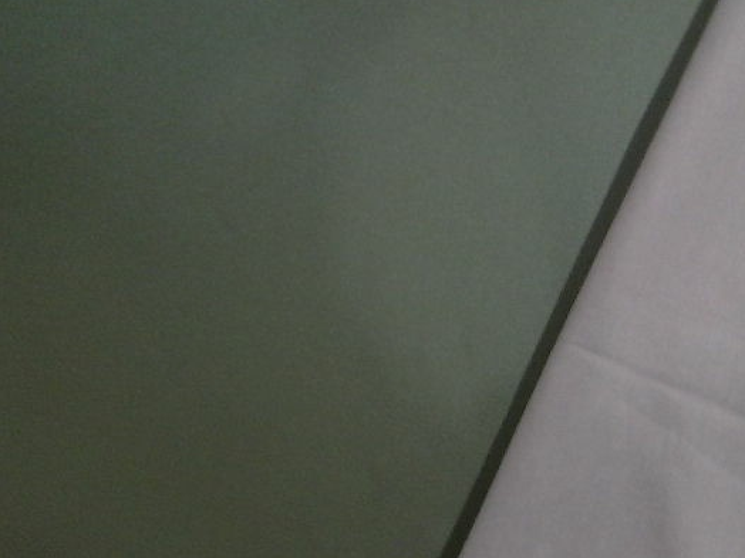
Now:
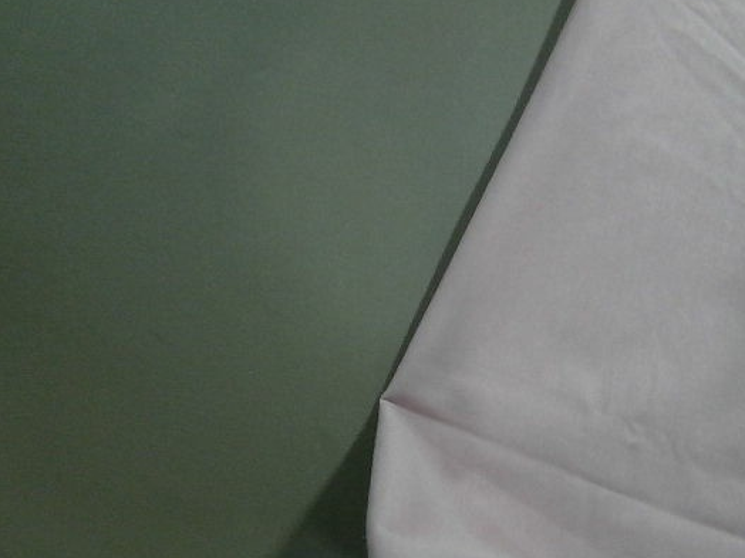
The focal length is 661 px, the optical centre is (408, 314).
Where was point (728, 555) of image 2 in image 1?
out of view
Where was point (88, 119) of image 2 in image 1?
out of view
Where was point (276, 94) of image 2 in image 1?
out of view
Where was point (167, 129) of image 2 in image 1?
out of view
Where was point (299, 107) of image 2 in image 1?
out of view
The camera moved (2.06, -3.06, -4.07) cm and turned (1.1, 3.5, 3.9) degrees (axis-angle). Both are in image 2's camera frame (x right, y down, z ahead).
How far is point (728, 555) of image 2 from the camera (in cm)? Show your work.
In image 1: out of view, so can't triangulate
Depth by eye ≈ 20.8 cm
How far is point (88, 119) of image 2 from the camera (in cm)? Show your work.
In image 1: out of view, so can't triangulate
Depth by eye ≈ 21.1 cm
